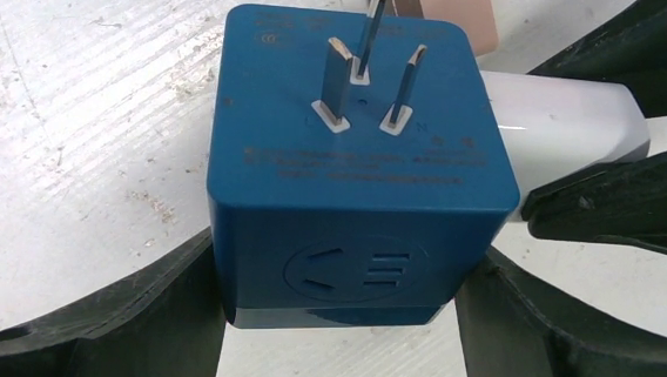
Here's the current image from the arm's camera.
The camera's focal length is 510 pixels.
The camera sees the spot at pixel x=163, y=135 at a depth of 217mm.
The distance between the lens and the spot at pixel x=450, y=364 is 266mm.
The distance between the lens and the spot at pixel x=438, y=305 is 125mm.
Between the spot at pixel x=514, y=88 and the spot at pixel x=345, y=1, the more distant from the lens is the spot at pixel x=345, y=1.
Seen from the camera, the spot at pixel x=620, y=122 lies at a depth of 120mm.
The camera depth at the spot at pixel x=540, y=75 is 131mm.
The distance separating the spot at pixel x=345, y=1 and the spot at pixel x=620, y=122 is roughly 135mm.
